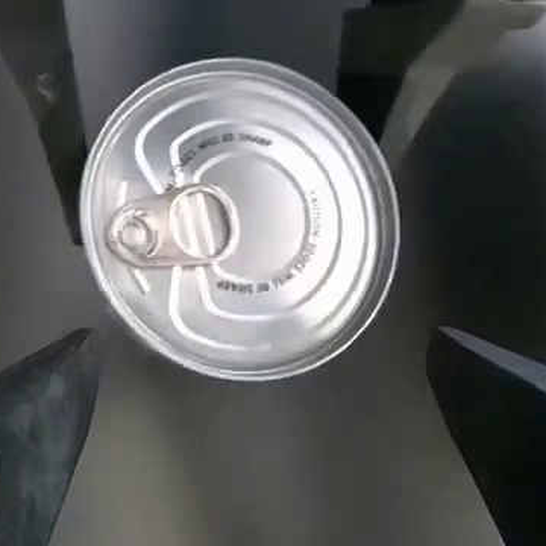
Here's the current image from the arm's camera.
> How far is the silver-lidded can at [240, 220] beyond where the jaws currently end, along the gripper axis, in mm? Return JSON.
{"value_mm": 32}
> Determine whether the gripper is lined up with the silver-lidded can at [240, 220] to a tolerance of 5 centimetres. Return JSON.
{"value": true}
